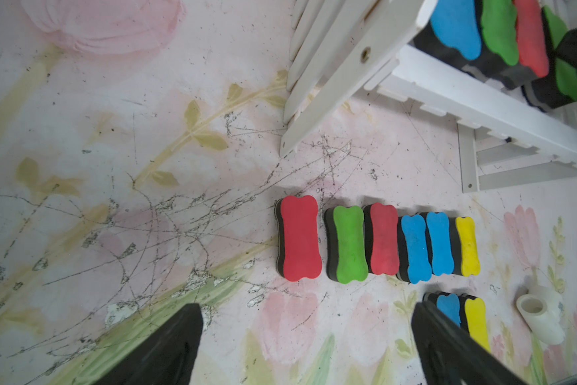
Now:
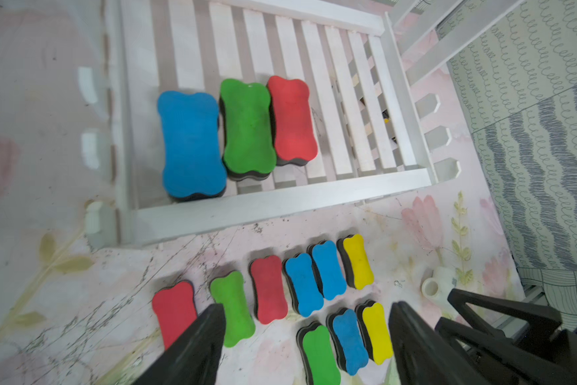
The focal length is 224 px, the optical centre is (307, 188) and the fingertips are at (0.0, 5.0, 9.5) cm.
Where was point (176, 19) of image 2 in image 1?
out of view
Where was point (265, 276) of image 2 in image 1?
[382, 224]
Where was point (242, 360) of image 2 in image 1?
[341, 305]
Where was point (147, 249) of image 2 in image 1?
[277, 153]
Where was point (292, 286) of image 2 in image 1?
[404, 245]
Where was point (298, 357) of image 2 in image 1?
[394, 325]
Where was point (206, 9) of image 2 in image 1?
out of view
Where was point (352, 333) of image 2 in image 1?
[453, 319]
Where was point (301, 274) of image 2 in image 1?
[414, 236]
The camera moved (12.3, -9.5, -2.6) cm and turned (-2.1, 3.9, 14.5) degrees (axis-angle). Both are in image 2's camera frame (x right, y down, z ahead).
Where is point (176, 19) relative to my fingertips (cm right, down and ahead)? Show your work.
Same point in image 1: out of view, so can't triangulate
Estimated depth ~ 18.5 cm
Right of the camera ~ -10.9 cm
Down from the camera ~ -13.2 cm
From the fingertips = (right, down, depth) - fingertips = (-10.9, -13.2, 18.5) - (0.0, 5.0, 9.5) = (-10.9, -18.2, 9.0) cm
Is that point where the fingertips would close? no
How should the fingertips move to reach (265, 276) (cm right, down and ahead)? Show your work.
Same point in image 1: (382, 224)
Lens distortion: small
Corrected for the turn = (382, 224) rotated by (2.1, -3.9, -14.5) degrees = (371, 198)
Parallax in x = 371 - 265 = 106 px
Pixels from centre = 371 - 307 = 64 px
Depth = (focal length * move right - pixels from centre * move ahead) / parallax = (224 * 12.3 - 64 * (-2.6)) / 106 = (2755.2 - (-166.4)) / 106 = 2921.6 / 106 = 27.6 cm
Right of the camera ~ -5.2 cm
Down from the camera ~ 10.2 cm
From the fingertips = (right, down, depth) - fingertips = (-5.2, 10.2, 27.6) - (0.0, 5.0, 9.5) = (-5.2, 5.2, 18.1) cm
Is that point where the fingertips would close? no
